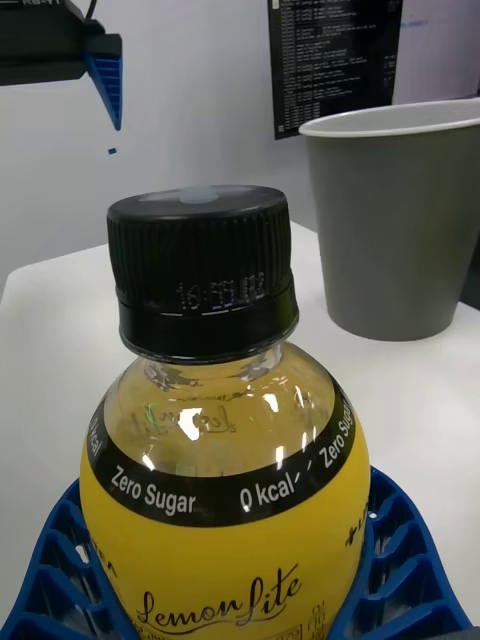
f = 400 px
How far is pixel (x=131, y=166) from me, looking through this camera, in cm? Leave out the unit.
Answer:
166.4
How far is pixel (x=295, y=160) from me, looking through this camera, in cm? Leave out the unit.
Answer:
198.3
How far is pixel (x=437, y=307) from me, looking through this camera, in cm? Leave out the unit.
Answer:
43.2
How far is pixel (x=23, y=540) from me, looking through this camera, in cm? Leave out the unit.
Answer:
30.0
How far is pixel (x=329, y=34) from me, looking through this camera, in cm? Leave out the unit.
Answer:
151.4
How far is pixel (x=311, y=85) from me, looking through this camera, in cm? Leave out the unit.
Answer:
155.0
